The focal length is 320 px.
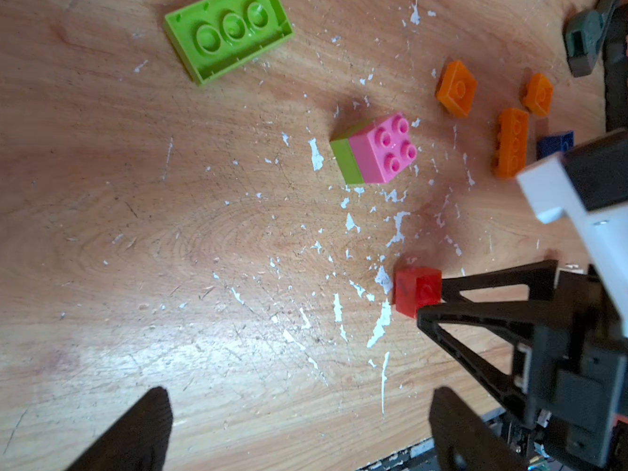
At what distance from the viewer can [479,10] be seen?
0.292m

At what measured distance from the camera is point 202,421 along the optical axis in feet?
0.621

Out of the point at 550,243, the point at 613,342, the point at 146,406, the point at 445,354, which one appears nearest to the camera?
the point at 146,406

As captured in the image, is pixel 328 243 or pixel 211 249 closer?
pixel 211 249

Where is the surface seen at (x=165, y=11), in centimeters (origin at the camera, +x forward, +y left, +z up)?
(15.4, 7.6, 10.7)

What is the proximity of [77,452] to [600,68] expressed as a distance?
0.677m

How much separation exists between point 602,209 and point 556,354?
77 mm

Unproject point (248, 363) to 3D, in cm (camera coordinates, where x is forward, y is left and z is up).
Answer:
(20.2, 4.2, -7.6)

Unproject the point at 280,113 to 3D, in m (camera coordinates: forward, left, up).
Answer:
(0.195, 0.021, 0.072)

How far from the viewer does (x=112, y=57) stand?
14.4 cm

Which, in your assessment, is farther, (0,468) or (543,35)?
(543,35)

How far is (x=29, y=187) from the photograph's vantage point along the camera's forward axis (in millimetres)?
133

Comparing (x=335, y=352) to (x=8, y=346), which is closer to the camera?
(x=8, y=346)

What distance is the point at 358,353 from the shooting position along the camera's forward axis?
0.834 feet

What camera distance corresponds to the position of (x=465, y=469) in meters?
0.076

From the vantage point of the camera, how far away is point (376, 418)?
10.76 inches

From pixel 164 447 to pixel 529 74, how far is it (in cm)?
44.1

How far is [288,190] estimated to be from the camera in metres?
0.204

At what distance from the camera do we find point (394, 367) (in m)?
0.280

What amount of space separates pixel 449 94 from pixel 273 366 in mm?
238

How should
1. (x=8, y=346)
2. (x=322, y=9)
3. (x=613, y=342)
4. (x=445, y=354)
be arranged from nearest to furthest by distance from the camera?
1. (x=8, y=346)
2. (x=613, y=342)
3. (x=322, y=9)
4. (x=445, y=354)

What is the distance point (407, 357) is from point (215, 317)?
0.180 m

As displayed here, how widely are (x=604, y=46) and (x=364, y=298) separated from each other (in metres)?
0.500
